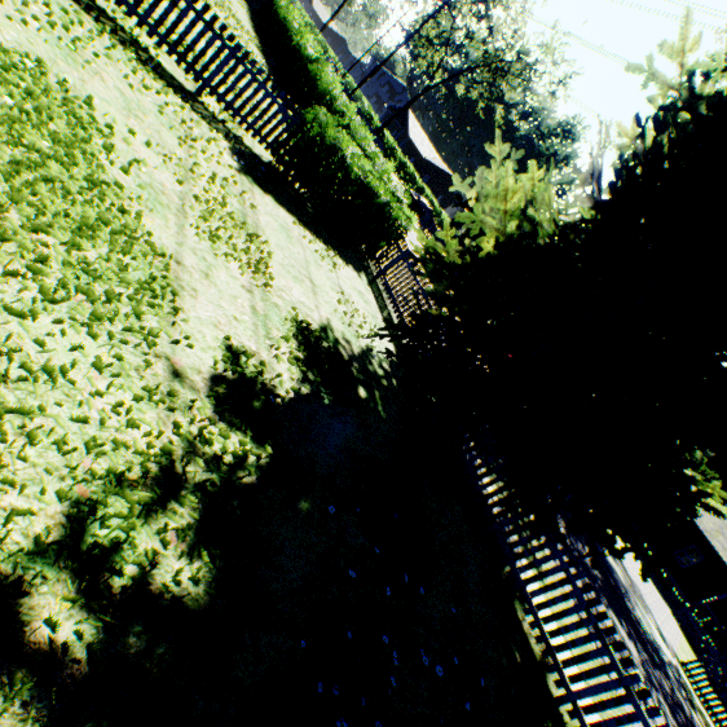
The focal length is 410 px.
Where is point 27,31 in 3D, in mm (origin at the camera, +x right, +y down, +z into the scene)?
(-4036, -3998, 4892)

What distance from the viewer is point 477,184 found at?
6337 mm

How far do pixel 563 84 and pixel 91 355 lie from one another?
2212 inches

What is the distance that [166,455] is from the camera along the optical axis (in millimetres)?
3264

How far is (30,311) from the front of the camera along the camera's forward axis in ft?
9.93

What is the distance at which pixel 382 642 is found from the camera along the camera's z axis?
13.5 feet

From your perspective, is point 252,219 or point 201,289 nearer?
point 201,289

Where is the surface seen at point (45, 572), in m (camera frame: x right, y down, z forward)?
(-1.70, 1.11, 2.31)

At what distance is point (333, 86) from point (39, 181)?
50.9ft

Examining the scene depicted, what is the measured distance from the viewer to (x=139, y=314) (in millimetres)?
3812

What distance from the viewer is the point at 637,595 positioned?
740 inches

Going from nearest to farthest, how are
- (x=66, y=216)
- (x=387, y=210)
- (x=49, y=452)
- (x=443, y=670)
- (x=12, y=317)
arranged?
(x=49, y=452) → (x=12, y=317) → (x=66, y=216) → (x=443, y=670) → (x=387, y=210)

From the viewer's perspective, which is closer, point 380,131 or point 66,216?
point 66,216

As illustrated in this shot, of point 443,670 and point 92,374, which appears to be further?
point 443,670

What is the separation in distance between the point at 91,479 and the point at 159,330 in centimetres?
155

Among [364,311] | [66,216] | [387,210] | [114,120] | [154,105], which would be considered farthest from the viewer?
[387,210]

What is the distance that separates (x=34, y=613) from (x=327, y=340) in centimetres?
505

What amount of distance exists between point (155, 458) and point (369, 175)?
9.16 metres

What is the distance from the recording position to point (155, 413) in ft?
11.3

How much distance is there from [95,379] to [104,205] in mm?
2168

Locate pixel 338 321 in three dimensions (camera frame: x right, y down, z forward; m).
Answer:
(-0.48, -0.82, 7.85)

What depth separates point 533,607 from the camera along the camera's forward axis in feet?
23.0

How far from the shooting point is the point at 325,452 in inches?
201
